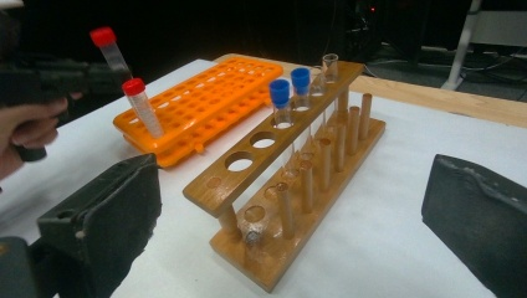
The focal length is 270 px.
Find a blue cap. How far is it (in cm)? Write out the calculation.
Position in the image: (279, 86)
Opposite edges: (279, 80), (279, 107)
Apparent size = 107 − 80 = 27 px
Physical size ≈ 2.2 cm
Distance = focal length × physical size ÷ apparent size = 270 × 2.2 ÷ 27 = 22.0 cm
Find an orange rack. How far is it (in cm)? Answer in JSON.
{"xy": [201, 106], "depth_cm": 36.9}
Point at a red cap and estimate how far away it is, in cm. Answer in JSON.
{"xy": [103, 36], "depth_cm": 25.7}
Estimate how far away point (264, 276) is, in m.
0.207
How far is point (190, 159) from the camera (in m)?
0.358
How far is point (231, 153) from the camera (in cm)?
21.6
